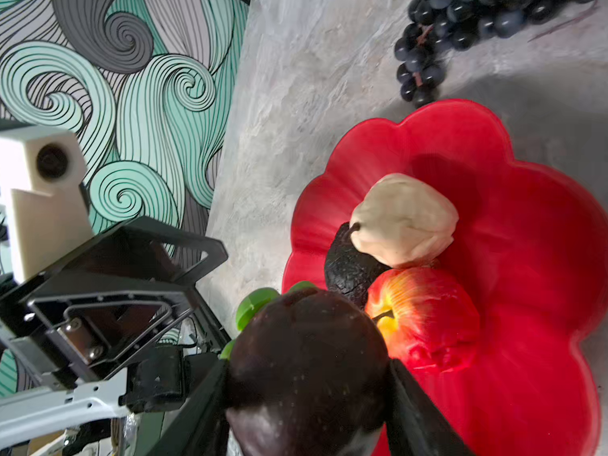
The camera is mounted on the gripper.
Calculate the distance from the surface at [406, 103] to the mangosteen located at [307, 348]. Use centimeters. 26.3 centimeters
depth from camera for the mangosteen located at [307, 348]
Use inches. 3.1 inches
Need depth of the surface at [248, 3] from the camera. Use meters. 0.693 meters
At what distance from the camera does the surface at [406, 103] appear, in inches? 10.6 inches
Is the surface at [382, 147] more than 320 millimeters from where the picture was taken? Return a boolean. false
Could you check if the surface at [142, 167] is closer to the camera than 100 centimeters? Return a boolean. true
